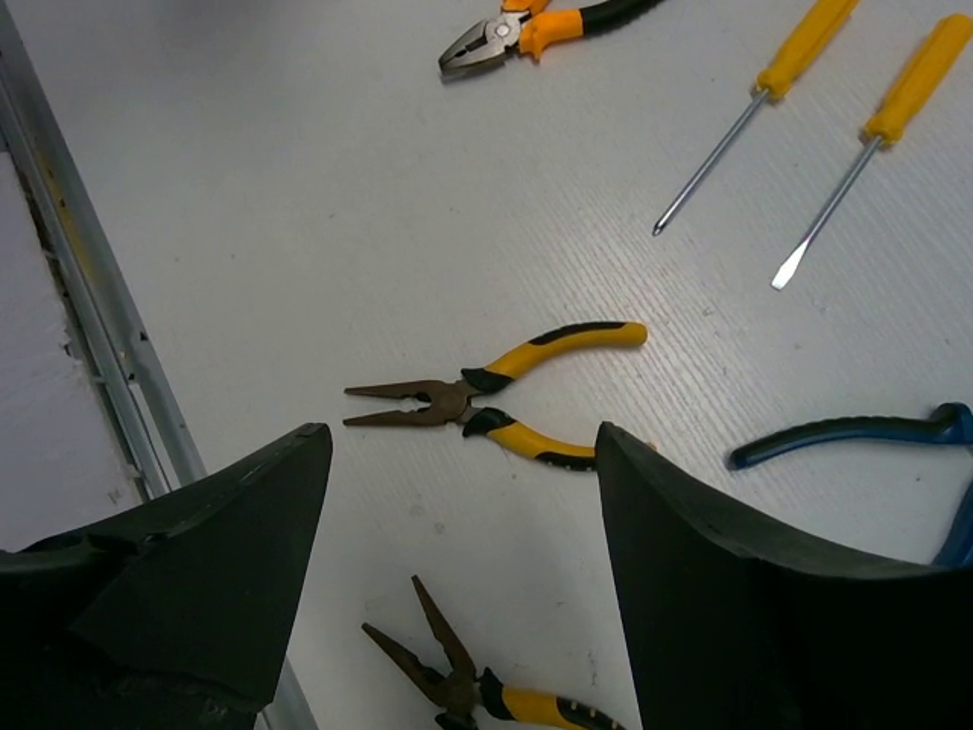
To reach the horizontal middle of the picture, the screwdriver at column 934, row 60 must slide left.
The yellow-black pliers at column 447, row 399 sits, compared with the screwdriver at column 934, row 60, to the left in the photo.
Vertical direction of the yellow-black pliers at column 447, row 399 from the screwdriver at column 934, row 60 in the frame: down
